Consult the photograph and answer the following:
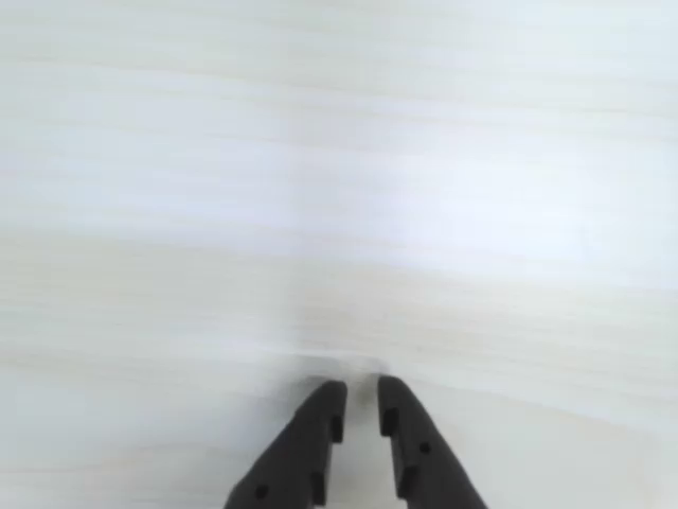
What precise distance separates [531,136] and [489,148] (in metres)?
0.015

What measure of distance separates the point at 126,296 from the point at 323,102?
102 mm

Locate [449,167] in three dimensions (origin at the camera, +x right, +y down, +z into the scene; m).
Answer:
(0.050, -0.040, 0.132)

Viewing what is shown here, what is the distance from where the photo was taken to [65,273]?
139 millimetres

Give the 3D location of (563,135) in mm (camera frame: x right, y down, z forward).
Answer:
(90, -51, 130)

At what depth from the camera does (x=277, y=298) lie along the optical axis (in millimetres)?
137

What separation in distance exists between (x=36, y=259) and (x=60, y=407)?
58mm

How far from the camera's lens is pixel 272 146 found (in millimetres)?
134

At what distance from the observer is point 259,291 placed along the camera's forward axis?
0.450ft

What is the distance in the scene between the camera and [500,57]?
0.427 ft

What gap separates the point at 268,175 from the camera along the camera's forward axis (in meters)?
0.135

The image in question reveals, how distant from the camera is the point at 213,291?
5.40 inches

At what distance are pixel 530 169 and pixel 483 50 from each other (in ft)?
0.148

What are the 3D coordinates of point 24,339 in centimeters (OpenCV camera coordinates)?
(-10.8, 2.3, 14.0)

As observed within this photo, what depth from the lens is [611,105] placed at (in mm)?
129

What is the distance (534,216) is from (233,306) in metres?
0.114

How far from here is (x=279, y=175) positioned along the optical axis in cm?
13.4
